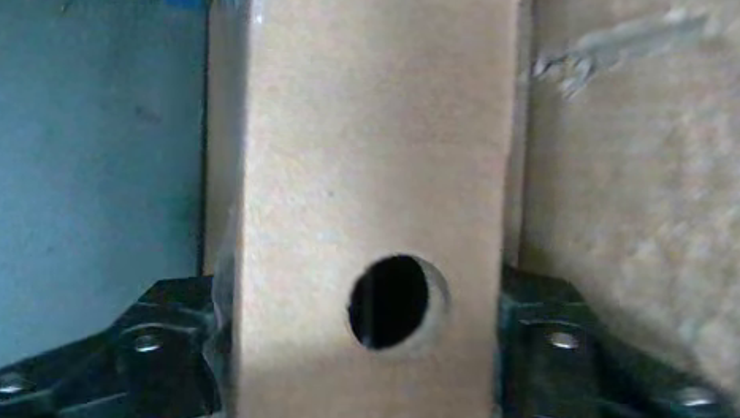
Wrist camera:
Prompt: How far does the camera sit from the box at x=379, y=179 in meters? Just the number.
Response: 0.119

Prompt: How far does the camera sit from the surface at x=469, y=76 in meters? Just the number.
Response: 0.124

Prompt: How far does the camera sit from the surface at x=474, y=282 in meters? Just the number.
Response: 0.125

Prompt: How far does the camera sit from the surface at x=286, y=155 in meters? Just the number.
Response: 0.114

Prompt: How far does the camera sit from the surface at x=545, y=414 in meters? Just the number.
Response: 0.099

